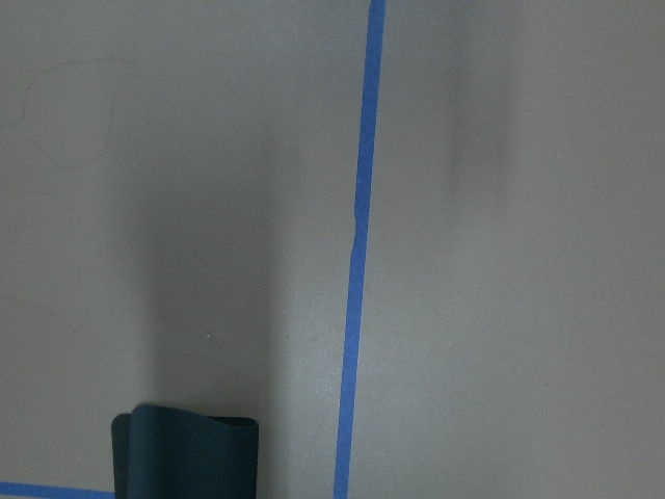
Question: Find the depth of pixel 161,388.
A) 34cm
B) 21cm
C) 54cm
D) 87cm
Answer: A

Question: Tell me the distance from the viewpoint to pixel 539,19.
A) 63cm
B) 44cm
C) 30cm
D) 92cm
Answer: C

Question: Based on this photo, what's the distance between pixel 191,96 and pixel 405,248?
A) 117cm
B) 17cm
C) 33cm
D) 62cm
Answer: B

Question: distance camera pixel 594,466
A) 16cm
B) 71cm
C) 8cm
D) 34cm
Answer: D

Question: How far off is pixel 530,362 from whoever took this picture?
A) 67cm
B) 33cm
C) 47cm
Answer: B

Question: What's the camera depth reading for pixel 405,248?
A) 70cm
B) 152cm
C) 32cm
Answer: C

Question: How far off is pixel 243,147 from whoever took this picture?
A) 55cm
B) 32cm
C) 94cm
Answer: B

